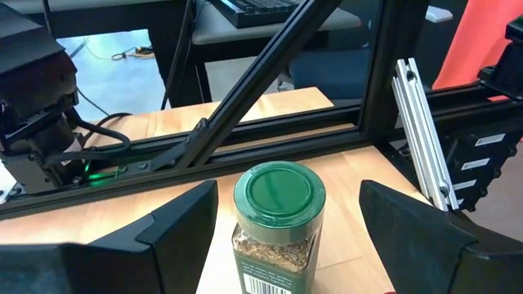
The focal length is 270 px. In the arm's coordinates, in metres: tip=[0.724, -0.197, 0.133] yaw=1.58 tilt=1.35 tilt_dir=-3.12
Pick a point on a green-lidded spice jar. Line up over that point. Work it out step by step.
Green-lidded spice jar: at (280, 189)
Spot straight below the gripper: (288, 218)
Gap right in the image: about -0.003 m
Gap up in the image: about 0.017 m
Image right, in the arm's axes = (cos(yaw), sin(yaw)) = (cos(1.58), sin(1.58)) = (-0.009, 1.000)
Image up, in the arm's axes = (-sin(yaw), cos(yaw)) = (-1.000, -0.009)
Move = gap right * image right + gap up * image up = -0.003 * (-0.009, 1.000) + 0.017 * (-1.000, -0.009) = (-0.017, -0.003) m
New position = tip + move = (0.724, -0.197) + (-0.017, -0.003) = (0.707, -0.200) m
Length of the move = sqrt((-0.017)^2 + (-0.003)^2) = 0.017 m
Lined up before moving (within 0.02 m)? 0.017 < 0.02, so yes
